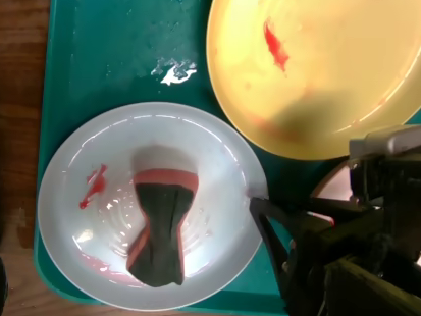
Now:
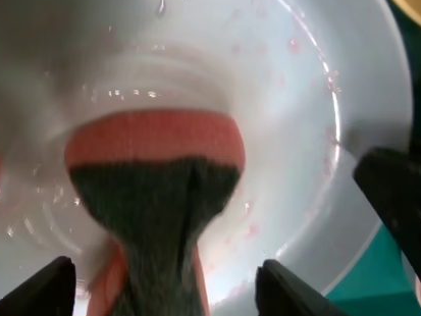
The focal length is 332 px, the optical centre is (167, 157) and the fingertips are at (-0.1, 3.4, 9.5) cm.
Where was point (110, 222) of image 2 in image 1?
[147, 203]
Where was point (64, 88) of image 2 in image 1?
[136, 158]
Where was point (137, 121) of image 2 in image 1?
[160, 173]
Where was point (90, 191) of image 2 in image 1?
[142, 192]
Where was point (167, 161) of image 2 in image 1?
[168, 185]
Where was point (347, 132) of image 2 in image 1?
[248, 189]
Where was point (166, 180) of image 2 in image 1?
[167, 192]
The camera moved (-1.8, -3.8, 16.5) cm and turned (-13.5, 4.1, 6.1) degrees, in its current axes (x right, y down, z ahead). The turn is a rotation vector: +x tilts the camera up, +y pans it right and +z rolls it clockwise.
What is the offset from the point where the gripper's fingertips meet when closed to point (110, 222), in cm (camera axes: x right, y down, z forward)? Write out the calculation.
In image 1: (147, 203)
Lens distortion: small
Without the rotation = (147, 203) rotated by (13.5, -4.1, -6.1) degrees = (124, 128)
Shift in y = 128 - 222 = -94 px
Pixels from centre = 128 - 157 = -29 px
Depth = (focal length · move down - pixels from centre · move ahead) / shift = (332 · (-3.8) - (-29) · 16.5) / (-94) = (-1261.6 - (-478.5)) / (-94) = -783.1 / (-94) = 8.3 cm
Right of the camera = (x - centre x) · depth / focal length = (110 - 167) · 8.3 / 332 = -1.4 cm
Down from the camera = (y - centre y) · depth / focal length = (222 - 157) · 8.3 / 332 = 1.6 cm
Offset = (right, down, depth) - fingertips = (-1.4, 1.6, 8.3) - (-0.1, 3.4, 9.5) = (-1.3, -1.8, -1.2) cm
Would closing now pinch that exact spot? no
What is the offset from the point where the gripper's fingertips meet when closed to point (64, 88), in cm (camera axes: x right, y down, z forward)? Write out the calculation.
In image 1: (136, 158)
Lens distortion: small
Without the rotation = (136, 158) rotated by (13.5, -4.1, -6.1) degrees = (107, 83)
Shift in x = 107 - 64 = 43 px
Pixels from centre = 107 - 167 = -60 px
Depth = (focal length · move right - pixels from centre · move ahead) / shift = (332 · (-1.8) - (-60) · 16.5) / 43 = (-597.6 - (-990)) / 43 = 392.4 / 43 = 9.1 cm
Right of the camera = (x - centre x) · depth / focal length = (64 - 167) · 9.1 / 332 = -2.8 cm
Down from the camera = (y - centre y) · depth / focal length = (88 - 157) · 9.1 / 332 = -1.9 cm
Offset = (right, down, depth) - fingertips = (-2.8, -1.9, 9.1) - (-0.1, 3.4, 9.5) = (-2.7, -5.3, -0.4) cm
Would closing now pinch that exact spot? no
